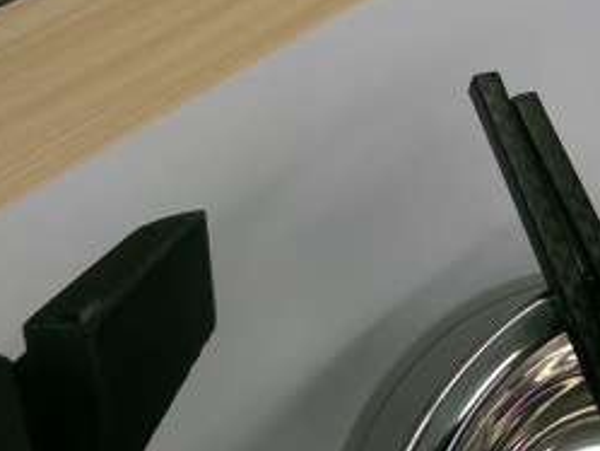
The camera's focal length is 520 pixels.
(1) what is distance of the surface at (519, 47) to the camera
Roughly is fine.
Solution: About 17 centimetres.
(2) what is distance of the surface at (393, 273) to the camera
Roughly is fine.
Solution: About 15 centimetres.
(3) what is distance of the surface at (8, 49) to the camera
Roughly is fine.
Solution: About 21 centimetres.
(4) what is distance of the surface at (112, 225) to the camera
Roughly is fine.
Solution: About 16 centimetres.
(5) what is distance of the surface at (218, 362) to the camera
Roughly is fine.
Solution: About 15 centimetres.
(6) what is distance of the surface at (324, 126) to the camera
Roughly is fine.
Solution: About 17 centimetres.
